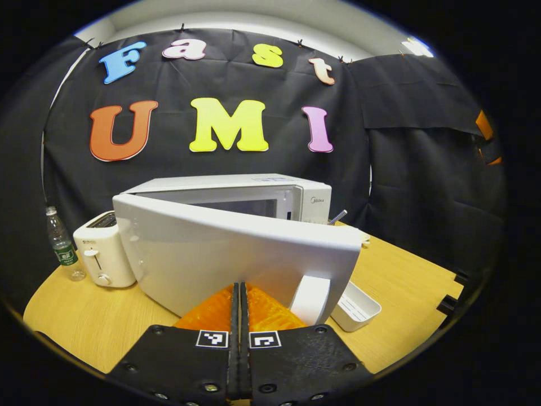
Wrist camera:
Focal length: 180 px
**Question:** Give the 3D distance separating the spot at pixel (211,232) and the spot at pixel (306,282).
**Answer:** 87 millimetres

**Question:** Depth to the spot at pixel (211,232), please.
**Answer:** 139 millimetres

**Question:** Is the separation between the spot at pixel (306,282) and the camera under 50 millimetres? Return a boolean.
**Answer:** False

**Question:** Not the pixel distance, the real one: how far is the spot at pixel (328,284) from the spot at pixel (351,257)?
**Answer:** 28 millimetres

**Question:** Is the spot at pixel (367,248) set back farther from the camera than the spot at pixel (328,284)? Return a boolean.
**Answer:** True

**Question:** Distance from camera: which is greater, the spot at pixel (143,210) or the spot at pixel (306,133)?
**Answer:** The spot at pixel (306,133)

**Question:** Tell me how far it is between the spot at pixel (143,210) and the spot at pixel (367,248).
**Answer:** 609 millimetres

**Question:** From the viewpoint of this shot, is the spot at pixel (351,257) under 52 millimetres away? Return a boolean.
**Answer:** False

